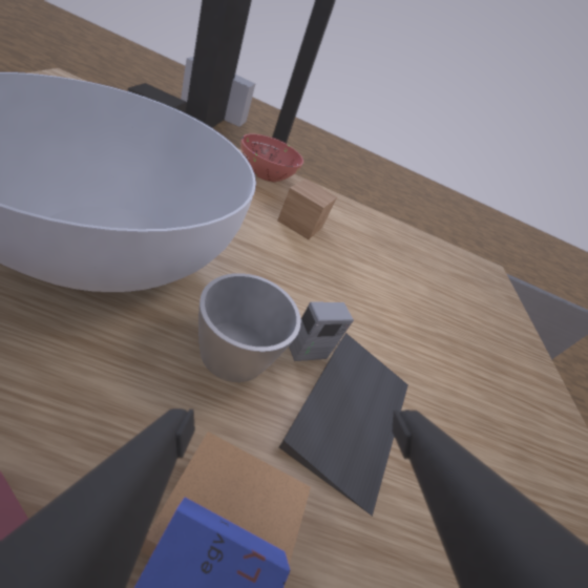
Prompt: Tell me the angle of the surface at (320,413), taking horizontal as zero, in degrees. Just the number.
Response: 9

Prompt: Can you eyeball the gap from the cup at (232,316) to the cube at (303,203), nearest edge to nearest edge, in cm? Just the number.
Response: 19.2

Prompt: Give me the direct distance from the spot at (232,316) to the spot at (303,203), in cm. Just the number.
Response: 21.4

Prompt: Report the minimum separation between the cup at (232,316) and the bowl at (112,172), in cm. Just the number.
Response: 1.5

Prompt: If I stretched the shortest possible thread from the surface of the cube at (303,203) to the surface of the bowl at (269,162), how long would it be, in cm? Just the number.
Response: 5.3

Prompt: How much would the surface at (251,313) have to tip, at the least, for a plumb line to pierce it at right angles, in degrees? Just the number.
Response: 79

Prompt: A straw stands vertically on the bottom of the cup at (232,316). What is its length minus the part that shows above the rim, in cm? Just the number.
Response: 5.0

